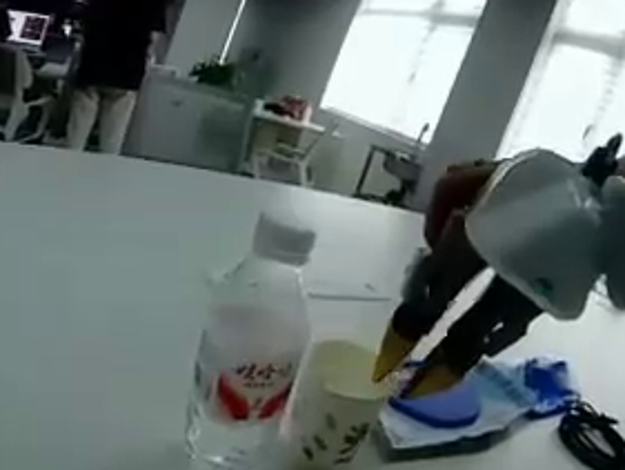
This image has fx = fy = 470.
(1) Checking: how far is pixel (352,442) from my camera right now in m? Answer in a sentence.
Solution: The image puts pixel (352,442) at a depth of 0.30 metres.
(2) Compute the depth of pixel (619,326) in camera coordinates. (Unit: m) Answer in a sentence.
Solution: In camera coordinates, pixel (619,326) has a depth of 1.04 metres.
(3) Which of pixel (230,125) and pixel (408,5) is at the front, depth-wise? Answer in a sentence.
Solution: Between pixel (230,125) and pixel (408,5), the one closer to the camera is pixel (230,125).
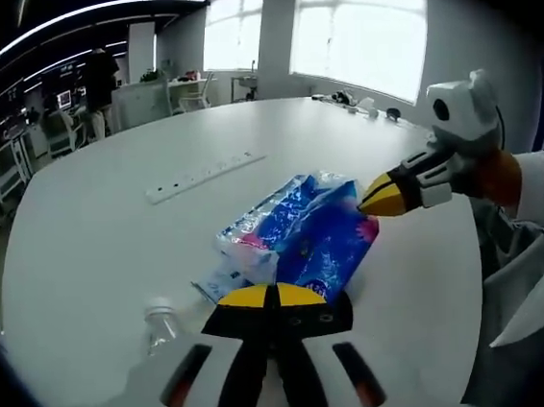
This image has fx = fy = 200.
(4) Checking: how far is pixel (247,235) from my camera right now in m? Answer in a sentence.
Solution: The image puts pixel (247,235) at a depth of 0.15 metres.
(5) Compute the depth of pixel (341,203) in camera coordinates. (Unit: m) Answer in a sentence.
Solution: In camera coordinates, pixel (341,203) has a depth of 0.19 metres.
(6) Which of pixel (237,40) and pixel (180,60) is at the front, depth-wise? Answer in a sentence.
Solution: Between pixel (237,40) and pixel (180,60), the one closer to the camera is pixel (237,40).
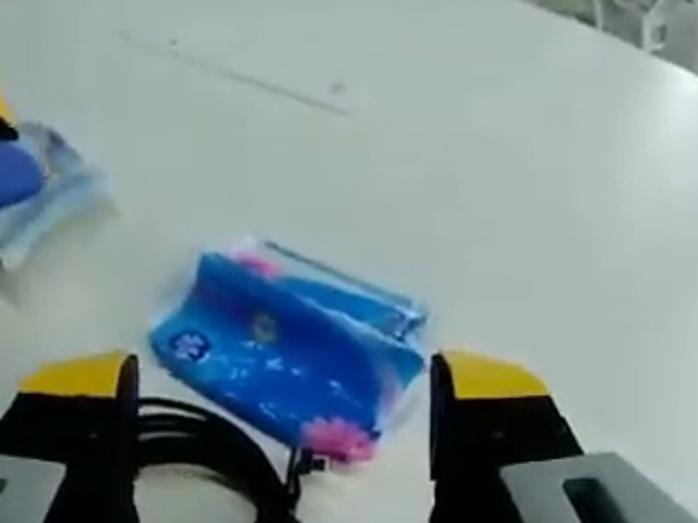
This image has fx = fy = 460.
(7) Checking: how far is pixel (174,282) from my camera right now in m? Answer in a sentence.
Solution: The image puts pixel (174,282) at a depth of 0.27 metres.
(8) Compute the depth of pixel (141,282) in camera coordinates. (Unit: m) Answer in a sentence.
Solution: In camera coordinates, pixel (141,282) has a depth of 0.26 metres.
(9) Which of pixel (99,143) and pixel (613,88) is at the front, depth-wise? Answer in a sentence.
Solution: Between pixel (99,143) and pixel (613,88), the one closer to the camera is pixel (99,143).
